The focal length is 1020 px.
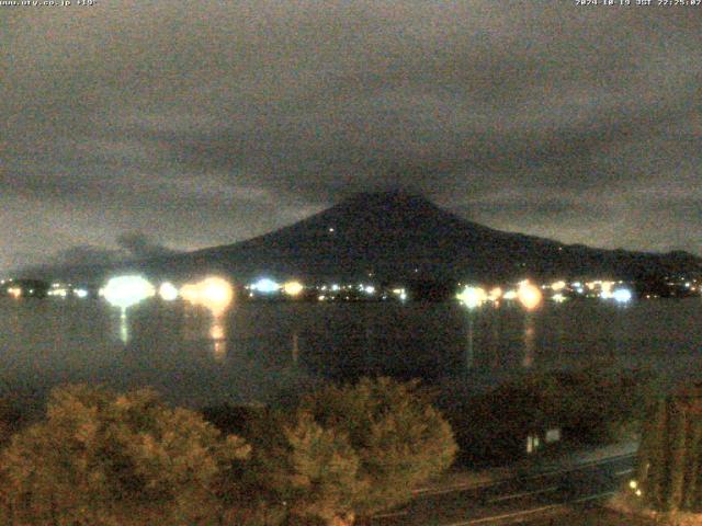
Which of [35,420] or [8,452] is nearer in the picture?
[8,452]

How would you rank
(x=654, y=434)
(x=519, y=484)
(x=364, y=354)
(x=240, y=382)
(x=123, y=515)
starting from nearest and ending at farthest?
(x=123, y=515) → (x=654, y=434) → (x=519, y=484) → (x=240, y=382) → (x=364, y=354)

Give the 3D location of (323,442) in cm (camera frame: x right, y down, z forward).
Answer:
(-30, 190, 1082)

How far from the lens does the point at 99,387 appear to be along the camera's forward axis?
11.5 meters

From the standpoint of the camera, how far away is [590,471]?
16.8m

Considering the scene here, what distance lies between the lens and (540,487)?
15.4m

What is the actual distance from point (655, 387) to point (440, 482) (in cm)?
1120

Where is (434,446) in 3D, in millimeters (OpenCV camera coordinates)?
(990, 2167, 12023)

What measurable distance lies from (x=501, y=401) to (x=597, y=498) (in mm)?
8619

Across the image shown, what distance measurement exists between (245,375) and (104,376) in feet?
25.1

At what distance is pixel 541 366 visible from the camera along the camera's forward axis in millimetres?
59250

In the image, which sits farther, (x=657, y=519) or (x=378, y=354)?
(x=378, y=354)

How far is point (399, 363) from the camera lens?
68.6m

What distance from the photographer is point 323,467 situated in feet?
35.4

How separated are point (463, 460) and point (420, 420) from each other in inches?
256

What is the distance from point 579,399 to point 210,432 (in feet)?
43.7

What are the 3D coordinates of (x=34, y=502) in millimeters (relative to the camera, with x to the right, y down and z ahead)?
(-3232, 2448, 10414)

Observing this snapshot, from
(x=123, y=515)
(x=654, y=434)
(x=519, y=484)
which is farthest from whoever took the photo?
(x=519, y=484)

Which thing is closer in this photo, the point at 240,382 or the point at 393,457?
the point at 393,457

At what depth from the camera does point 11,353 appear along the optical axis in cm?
7456

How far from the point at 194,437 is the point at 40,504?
1.73 metres

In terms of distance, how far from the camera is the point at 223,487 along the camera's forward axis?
441 inches

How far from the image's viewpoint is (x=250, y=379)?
5375cm
